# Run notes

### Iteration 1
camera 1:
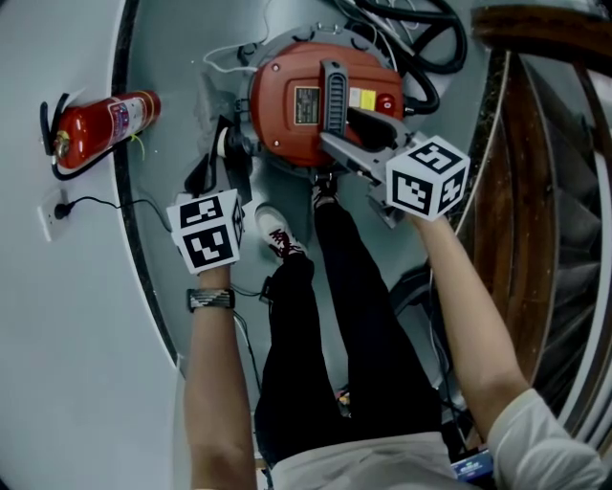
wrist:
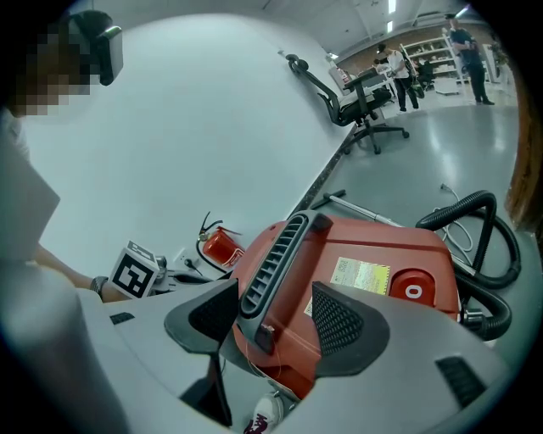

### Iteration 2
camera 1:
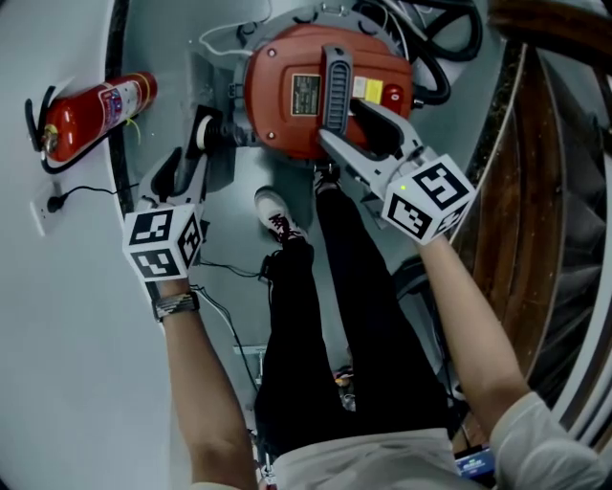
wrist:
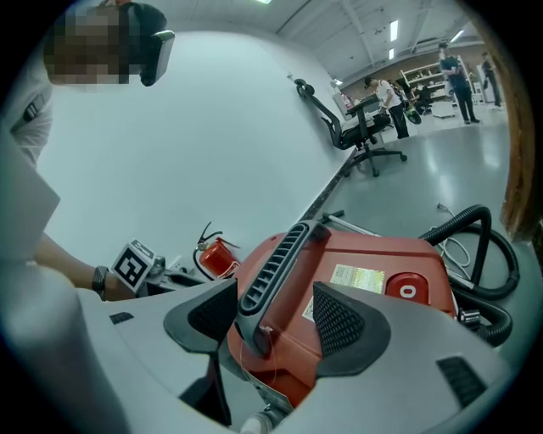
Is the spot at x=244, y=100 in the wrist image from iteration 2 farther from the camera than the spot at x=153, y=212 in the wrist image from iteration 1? Yes.
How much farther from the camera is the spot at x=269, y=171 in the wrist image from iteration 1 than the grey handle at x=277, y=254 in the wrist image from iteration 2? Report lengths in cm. 64.6 centimetres.
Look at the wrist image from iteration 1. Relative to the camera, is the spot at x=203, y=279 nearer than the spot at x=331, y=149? Yes.
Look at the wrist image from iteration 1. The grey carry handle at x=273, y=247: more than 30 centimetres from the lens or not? No.
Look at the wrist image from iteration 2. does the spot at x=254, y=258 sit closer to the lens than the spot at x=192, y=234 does Yes.
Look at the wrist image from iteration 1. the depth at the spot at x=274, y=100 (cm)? Approx. 74.9 centimetres.
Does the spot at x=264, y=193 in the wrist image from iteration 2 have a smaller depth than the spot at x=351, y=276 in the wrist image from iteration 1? No.
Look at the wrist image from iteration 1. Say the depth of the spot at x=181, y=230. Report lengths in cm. Approx. 52.0 centimetres.
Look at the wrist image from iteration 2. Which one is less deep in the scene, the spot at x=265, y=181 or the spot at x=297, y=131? The spot at x=265, y=181.
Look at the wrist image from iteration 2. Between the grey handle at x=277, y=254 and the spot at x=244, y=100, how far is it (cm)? Approx. 105.6 centimetres.
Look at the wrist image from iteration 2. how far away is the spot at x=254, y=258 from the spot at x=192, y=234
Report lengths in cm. Approx. 48.9 centimetres.
